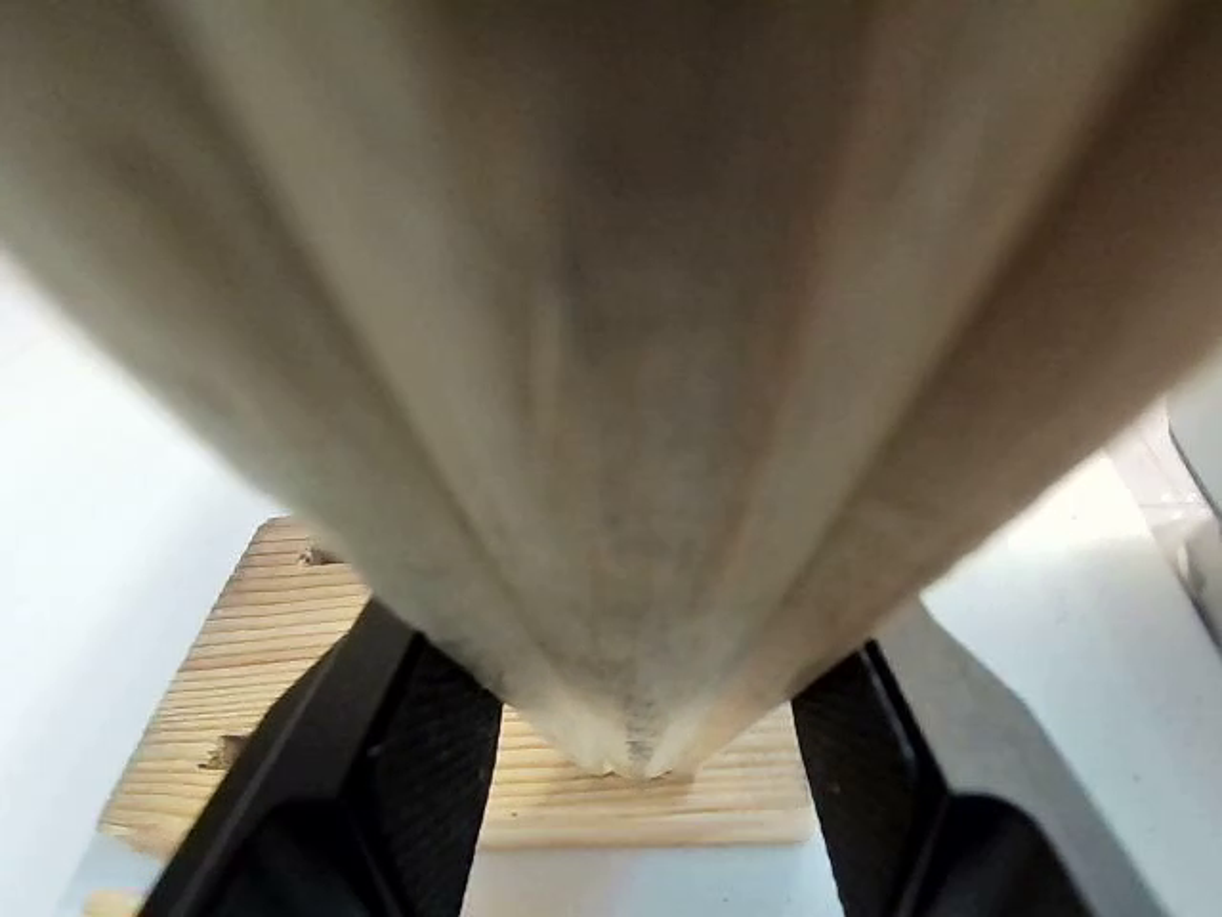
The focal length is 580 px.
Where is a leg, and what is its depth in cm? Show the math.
Location: (611, 384)
Edges: (146, 387), (1173, 387)
Size in the image = 1173 - 146 = 1027 px
Real size ≈ 7.9 cm
Depth = focal length * real size / size in the image = 580 * 7.9 / 1027 = 4.5 cm
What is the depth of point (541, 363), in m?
0.04
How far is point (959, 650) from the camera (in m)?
0.06
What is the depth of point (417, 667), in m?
0.06
